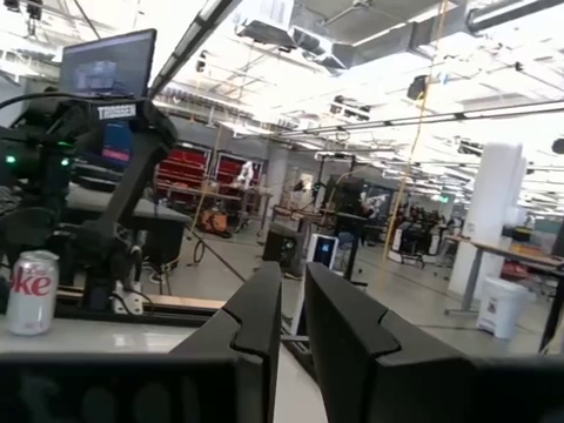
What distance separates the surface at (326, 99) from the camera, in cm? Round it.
~548 cm.
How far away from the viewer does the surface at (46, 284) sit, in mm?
~579 mm.
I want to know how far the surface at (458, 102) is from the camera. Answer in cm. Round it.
~518 cm.
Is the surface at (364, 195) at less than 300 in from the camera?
Yes.
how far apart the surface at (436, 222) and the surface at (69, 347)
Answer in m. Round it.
~5.65 m.
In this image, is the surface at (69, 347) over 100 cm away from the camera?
No.
